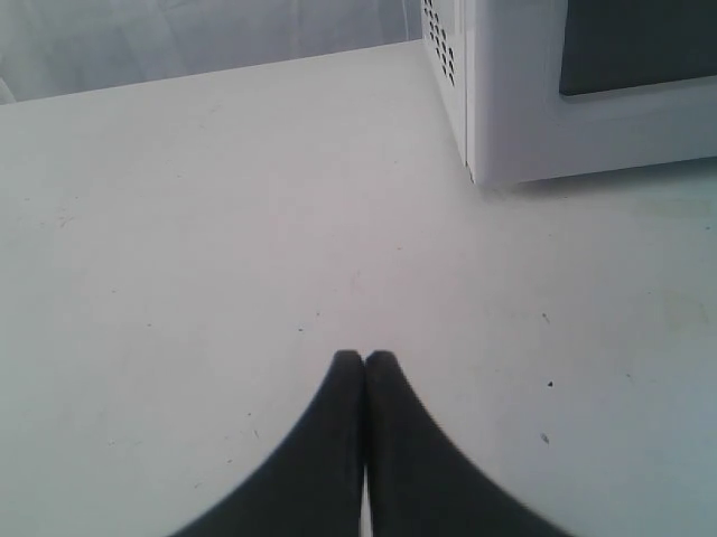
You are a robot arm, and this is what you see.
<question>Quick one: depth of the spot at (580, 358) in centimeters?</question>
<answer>approximately 31.1 cm</answer>
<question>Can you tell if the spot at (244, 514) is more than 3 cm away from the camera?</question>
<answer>yes</answer>
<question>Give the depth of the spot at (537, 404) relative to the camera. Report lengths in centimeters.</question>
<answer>approximately 29.0 cm</answer>
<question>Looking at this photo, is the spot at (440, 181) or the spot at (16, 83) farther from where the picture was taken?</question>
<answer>the spot at (16, 83)</answer>
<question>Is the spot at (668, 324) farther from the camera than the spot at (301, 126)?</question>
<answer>no</answer>
